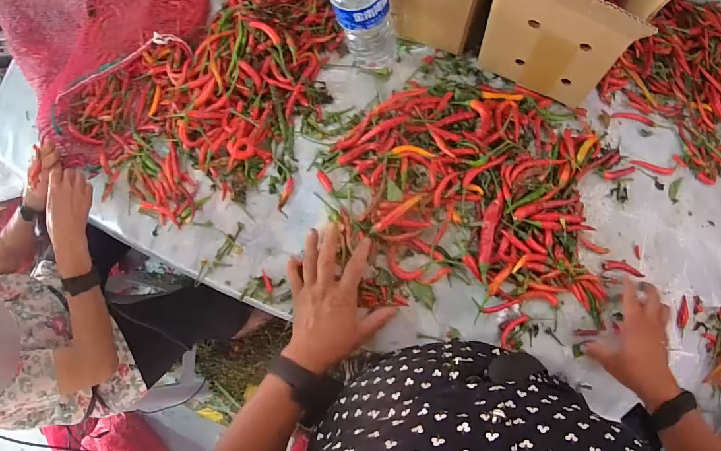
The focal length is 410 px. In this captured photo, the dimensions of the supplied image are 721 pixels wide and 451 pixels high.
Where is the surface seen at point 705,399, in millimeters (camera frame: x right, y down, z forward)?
(519, 274, 409)

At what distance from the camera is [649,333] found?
1.282ft

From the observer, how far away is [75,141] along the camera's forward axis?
0.563 metres

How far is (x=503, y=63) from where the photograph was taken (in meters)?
0.464

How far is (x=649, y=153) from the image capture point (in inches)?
18.62

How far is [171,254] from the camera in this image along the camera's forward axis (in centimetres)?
52.4

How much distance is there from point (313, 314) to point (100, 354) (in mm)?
369

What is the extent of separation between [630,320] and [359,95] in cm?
45.9

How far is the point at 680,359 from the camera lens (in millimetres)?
425

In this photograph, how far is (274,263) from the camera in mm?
505

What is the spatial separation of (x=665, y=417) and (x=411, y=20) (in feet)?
1.880

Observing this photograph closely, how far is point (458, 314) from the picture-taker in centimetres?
47.2

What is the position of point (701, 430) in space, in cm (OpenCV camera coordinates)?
(35.9, 22.6, 27.7)

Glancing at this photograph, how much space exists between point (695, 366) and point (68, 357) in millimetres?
937

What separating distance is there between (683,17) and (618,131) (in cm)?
26.7

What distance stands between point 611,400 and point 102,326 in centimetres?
73.4

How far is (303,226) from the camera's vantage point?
19.77 inches

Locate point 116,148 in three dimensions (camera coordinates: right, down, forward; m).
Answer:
(-0.392, -0.119, 0.555)
